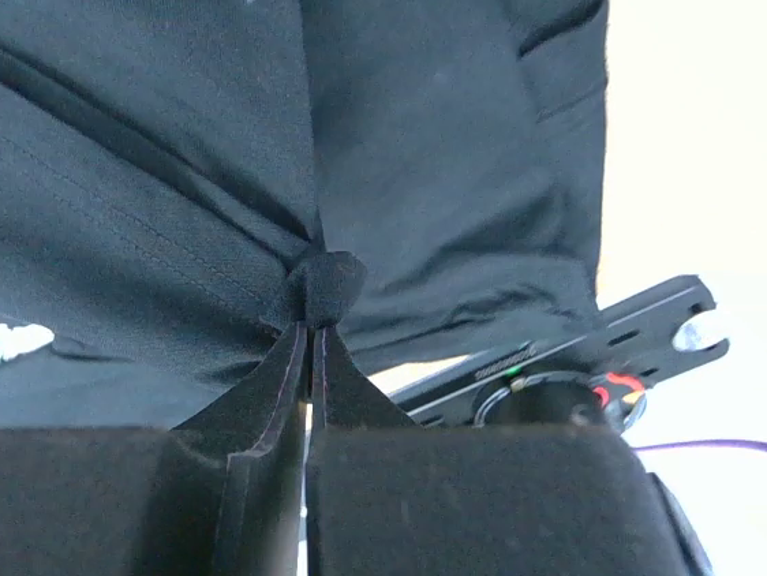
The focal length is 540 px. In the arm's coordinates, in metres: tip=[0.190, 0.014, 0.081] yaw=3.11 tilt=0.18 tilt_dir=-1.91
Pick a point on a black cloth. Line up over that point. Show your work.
Black cloth: pixel (134, 115)
Spot straight below the gripper: (308, 232)
Error right in the image ≈ -0.053 m
Error up in the image ≈ 0.039 m
Image right, in the arm's axes = (cos(yaw), sin(yaw)) = (cos(3.11), sin(3.11)) = (-1.000, 0.032)
Image up, in the arm's axes = (-sin(yaw), cos(yaw)) = (-0.032, -1.000)
Move = error right × image right + error up × image up = -0.053 × (-1.000, 0.032) + 0.039 × (-0.032, -1.000) = (0.052, -0.041) m
Target = tip + move = (0.190, 0.014) + (0.052, -0.041) = (0.242, -0.027) m
Length of the move = √(0.052² + (-0.041)²) = 0.066 m
Lined up before the move (within 0.02 m)? 0.066 ≥ 0.02, so no
